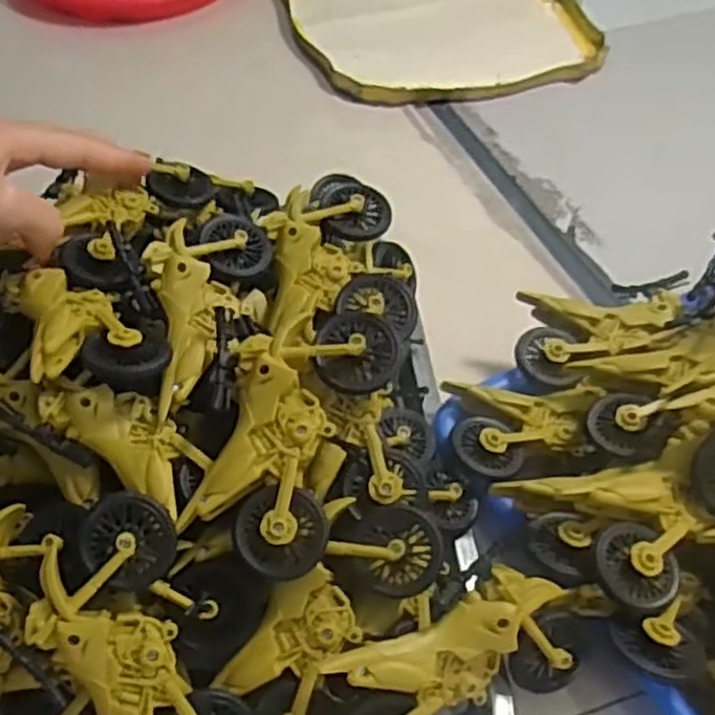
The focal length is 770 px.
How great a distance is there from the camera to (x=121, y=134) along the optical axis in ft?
1.94

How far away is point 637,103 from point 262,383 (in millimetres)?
489

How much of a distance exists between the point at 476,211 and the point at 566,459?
0.23 meters

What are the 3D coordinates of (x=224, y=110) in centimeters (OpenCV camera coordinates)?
(-11.0, -19.8, 64.4)

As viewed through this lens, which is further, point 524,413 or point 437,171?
point 437,171

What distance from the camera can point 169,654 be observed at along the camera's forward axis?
28.4cm

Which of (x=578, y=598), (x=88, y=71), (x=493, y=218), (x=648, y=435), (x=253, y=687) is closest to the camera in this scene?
(x=253, y=687)

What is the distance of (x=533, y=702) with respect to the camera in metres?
0.35

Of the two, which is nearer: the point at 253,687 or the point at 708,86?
the point at 253,687

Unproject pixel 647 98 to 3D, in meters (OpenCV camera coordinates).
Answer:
(0.228, -0.205, 0.682)

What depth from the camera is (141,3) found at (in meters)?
0.75

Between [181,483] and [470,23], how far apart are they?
0.58m

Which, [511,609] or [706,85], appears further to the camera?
[706,85]

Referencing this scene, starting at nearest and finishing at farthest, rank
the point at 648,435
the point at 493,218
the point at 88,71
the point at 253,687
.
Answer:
the point at 253,687, the point at 648,435, the point at 493,218, the point at 88,71

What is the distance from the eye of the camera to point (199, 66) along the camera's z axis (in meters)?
0.69

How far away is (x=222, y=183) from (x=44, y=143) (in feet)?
0.44

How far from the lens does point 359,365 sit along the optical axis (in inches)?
13.39

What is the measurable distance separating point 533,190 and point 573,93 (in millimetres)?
130

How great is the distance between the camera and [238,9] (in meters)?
0.75

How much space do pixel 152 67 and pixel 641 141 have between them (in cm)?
40.1

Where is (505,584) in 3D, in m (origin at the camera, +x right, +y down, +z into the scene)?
(0.059, 0.091, 0.310)

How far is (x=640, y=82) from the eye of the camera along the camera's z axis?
2.279 ft

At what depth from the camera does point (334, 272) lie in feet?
1.30
